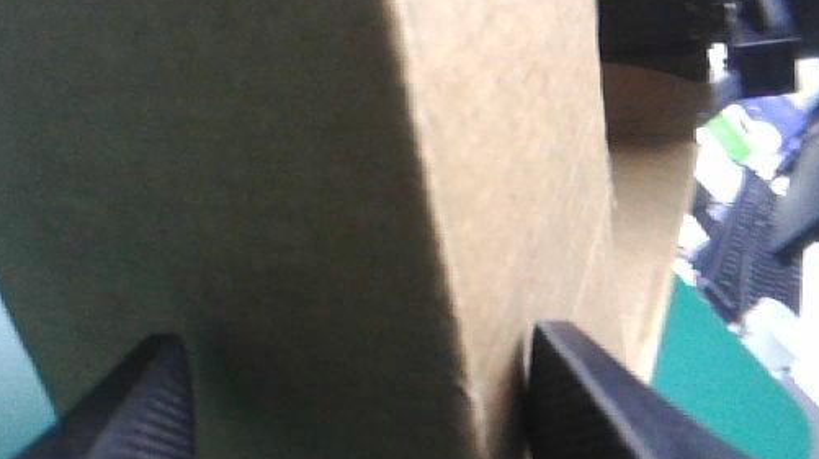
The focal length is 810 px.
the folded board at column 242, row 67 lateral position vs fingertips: 0.6 inches to the left
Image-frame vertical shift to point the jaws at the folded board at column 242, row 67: up
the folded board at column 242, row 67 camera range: 3.7 inches
